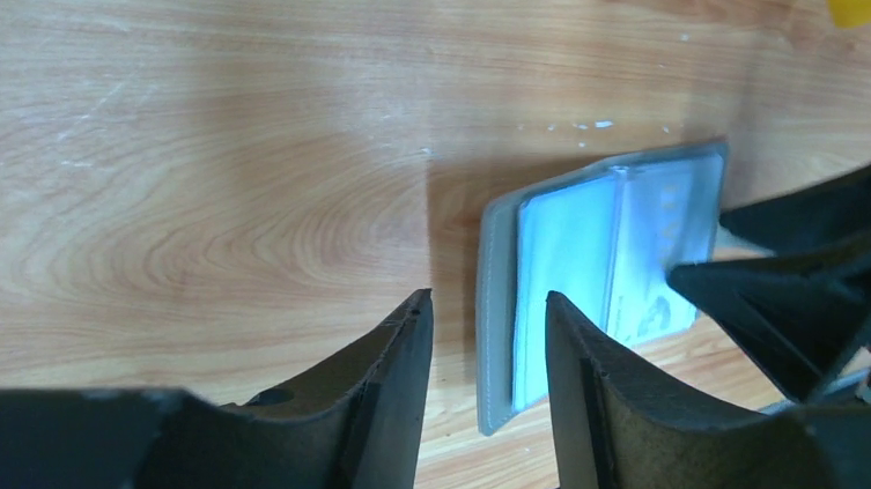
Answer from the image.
Query: To bring the card holder at pixel 587,235 to the middle of the view, should the image content be dragged left or right?
Result: left
Query: If each half of the frame held a separate inventory, which half's inventory, right or left, would be missing the card holder at pixel 587,235?
Result: left
